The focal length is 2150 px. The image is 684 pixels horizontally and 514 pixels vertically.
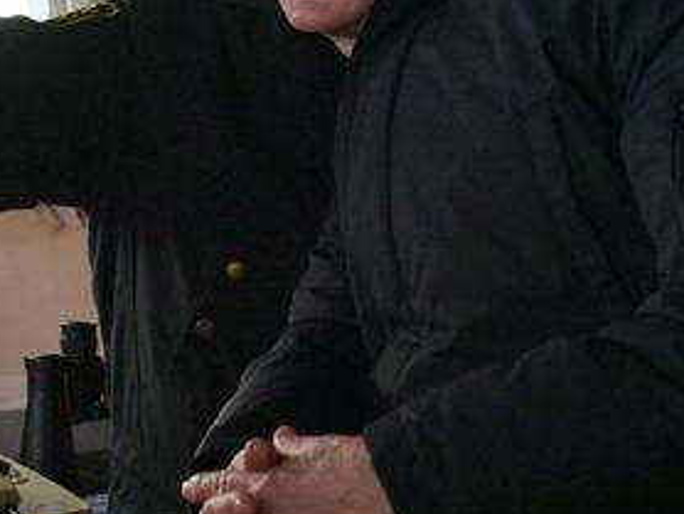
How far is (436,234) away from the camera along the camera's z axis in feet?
5.25

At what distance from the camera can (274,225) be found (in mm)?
2451

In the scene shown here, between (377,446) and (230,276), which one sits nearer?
(377,446)

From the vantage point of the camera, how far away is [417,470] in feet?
4.78

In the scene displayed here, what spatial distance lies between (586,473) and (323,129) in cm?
114

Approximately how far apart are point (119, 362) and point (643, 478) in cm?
115

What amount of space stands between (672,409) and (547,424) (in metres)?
0.08

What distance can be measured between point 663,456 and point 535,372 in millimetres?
100

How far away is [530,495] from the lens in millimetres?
1416

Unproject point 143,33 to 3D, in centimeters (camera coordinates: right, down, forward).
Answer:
(-23, -26, 252)

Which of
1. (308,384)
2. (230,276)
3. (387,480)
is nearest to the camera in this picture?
(387,480)

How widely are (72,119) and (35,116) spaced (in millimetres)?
50

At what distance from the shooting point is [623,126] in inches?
59.0

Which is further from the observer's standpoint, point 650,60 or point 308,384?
point 308,384

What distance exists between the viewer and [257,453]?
1.59 meters

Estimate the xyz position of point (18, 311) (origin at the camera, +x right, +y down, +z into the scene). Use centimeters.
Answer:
(-53, 9, 353)

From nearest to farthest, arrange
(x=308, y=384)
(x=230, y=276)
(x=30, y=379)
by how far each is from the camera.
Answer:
(x=308, y=384), (x=230, y=276), (x=30, y=379)

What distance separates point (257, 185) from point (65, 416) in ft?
2.36

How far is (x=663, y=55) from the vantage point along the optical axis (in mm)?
1468

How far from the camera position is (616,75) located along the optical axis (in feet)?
4.97

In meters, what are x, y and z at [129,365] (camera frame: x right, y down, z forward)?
(-0.24, 0.12, 2.44)

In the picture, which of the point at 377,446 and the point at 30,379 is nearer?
the point at 377,446

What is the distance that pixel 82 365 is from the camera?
10.7 ft
